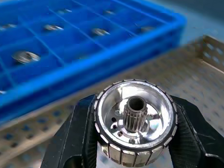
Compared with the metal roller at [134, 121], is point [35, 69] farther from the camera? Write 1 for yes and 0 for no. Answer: 1
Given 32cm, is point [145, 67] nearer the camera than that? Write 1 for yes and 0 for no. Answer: 1
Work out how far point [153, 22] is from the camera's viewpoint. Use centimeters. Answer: That's 29.8cm.
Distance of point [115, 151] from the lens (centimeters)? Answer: I'd estimate 7.1cm.
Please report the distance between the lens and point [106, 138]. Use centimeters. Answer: Approximately 7.1cm.
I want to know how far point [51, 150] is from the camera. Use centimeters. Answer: I'd say 6.2cm.
